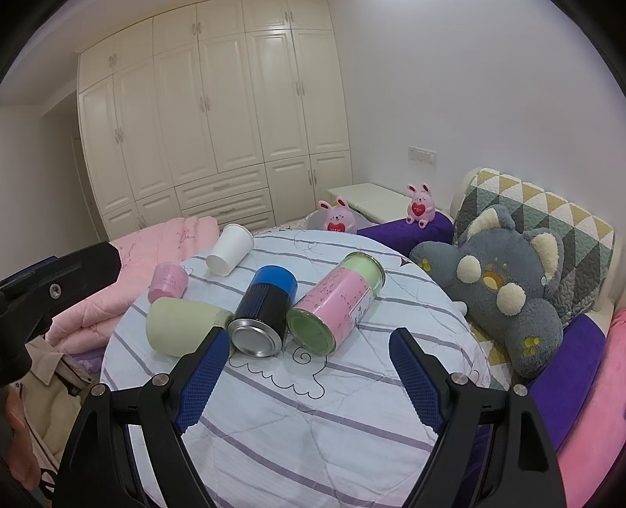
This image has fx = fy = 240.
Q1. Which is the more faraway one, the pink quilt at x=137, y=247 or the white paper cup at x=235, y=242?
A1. The pink quilt.

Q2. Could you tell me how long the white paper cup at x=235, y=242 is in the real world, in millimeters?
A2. 105 mm.

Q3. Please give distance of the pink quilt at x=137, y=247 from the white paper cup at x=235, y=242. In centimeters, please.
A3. 102.9 cm.

